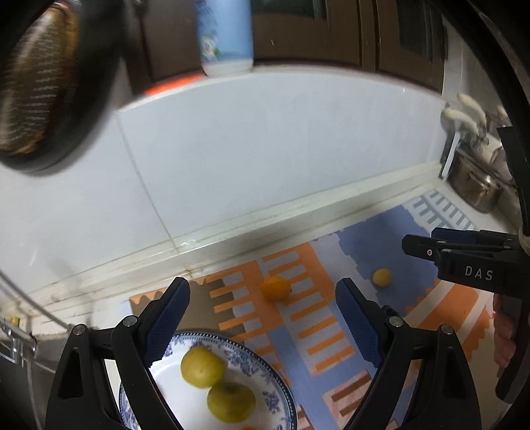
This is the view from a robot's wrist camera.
direction to move the blue-patterned plate near column 168, row 379 to reach the orange fruit near column 275, row 288, left or right: right
the depth move for the small yellow fruit near column 203, row 369 to reach the orange fruit near column 275, row 288, relative to the camera, is farther
Along the image's vertical axis, the orange fruit near column 275, row 288 is displaced from the small yellow fruit near column 203, row 369 in this direction: up.
Toward the blue-patterned plate near column 168, row 379, the orange fruit near column 275, row 288 must move in the image in this vertical direction: down.
